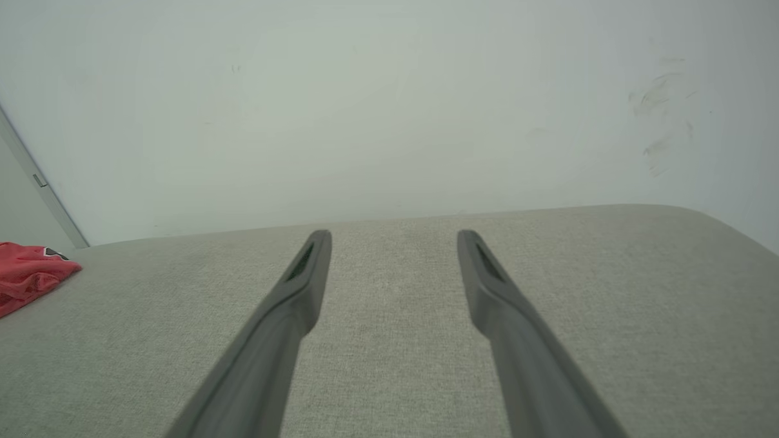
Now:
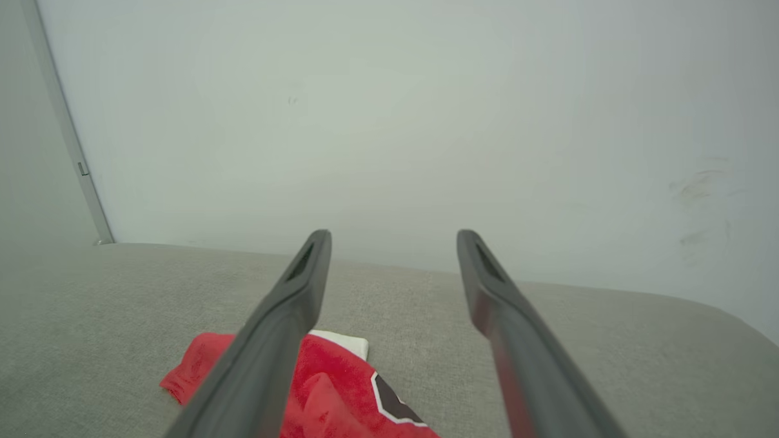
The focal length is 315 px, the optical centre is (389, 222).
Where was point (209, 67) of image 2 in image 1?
[142, 47]
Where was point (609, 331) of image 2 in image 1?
[577, 242]
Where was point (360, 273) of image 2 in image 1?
[332, 231]
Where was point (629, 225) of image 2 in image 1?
[595, 143]
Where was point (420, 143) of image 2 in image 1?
[375, 92]
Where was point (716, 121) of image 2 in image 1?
[670, 21]
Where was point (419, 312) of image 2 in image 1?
[391, 256]
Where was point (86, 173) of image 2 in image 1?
[44, 184]
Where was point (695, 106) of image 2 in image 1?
[647, 8]
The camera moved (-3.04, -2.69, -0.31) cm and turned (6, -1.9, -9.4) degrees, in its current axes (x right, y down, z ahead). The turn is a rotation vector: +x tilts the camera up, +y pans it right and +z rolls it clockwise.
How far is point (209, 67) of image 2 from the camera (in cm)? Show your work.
Same point in image 1: (142, 47)
Lens distortion: too large to triangulate
Depth ≈ 64.3 cm
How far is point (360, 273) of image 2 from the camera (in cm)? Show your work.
Same point in image 1: (332, 231)
Lens distortion: small
With the camera's turn undone = (332, 231) rotated by (-6, 1.9, 9.4) degrees = (339, 255)
Disparity in x = 339 - 360 = -21 px
Pixels from centre = 339 - 389 = -50 px
Depth = (focal length · move right - pixels from centre · move ahead) / disparity = (315 · (-3.04) - (-50) · (-0.31)) / (-21) = (-957.6 - 15.5) / (-21) = -973.1 / (-21) = 46.3 cm
